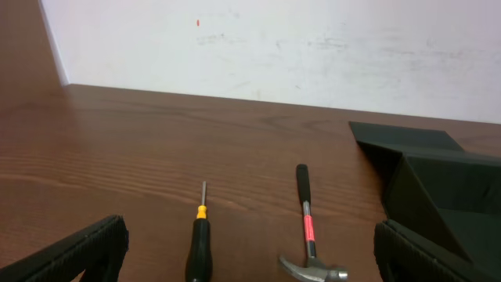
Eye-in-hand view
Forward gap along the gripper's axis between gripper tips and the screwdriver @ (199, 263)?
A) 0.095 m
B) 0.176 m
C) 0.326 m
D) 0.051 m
A) 0.095 m
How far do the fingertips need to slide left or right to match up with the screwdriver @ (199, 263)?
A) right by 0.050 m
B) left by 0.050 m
B) left by 0.050 m
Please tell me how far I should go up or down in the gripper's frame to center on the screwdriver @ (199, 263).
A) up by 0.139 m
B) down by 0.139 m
B) down by 0.139 m
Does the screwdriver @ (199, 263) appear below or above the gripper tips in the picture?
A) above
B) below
B) below
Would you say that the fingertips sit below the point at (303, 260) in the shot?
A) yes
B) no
B) no
